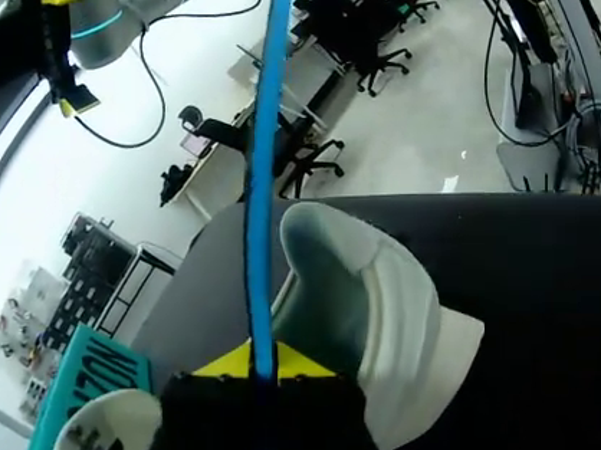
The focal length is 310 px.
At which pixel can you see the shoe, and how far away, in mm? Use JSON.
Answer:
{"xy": [384, 309], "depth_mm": 115}

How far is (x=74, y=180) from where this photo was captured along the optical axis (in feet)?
8.01

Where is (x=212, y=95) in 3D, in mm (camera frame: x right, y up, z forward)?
(-934, 1443, 3031)

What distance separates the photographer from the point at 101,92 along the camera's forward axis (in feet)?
8.13

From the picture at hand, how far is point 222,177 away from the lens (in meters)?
3.19

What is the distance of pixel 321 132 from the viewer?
289.7cm

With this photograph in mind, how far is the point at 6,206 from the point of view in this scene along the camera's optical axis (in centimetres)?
207.4

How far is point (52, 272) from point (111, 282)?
671 millimetres

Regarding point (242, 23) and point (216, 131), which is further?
point (242, 23)

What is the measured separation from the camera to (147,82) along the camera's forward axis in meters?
2.69

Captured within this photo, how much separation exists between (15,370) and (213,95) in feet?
13.71

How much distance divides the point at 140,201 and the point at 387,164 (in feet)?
7.88

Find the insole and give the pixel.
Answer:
(262,158)

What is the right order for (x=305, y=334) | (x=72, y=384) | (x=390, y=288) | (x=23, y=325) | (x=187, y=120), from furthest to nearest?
(x=23, y=325), (x=187, y=120), (x=72, y=384), (x=305, y=334), (x=390, y=288)

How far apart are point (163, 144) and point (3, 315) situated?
2.82 m

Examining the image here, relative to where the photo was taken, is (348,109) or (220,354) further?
(348,109)

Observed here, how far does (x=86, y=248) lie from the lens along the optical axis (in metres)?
2.21

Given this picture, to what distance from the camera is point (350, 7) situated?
1.98 metres

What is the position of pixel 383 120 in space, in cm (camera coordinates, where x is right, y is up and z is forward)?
(64.2, 79.2, 215.3)
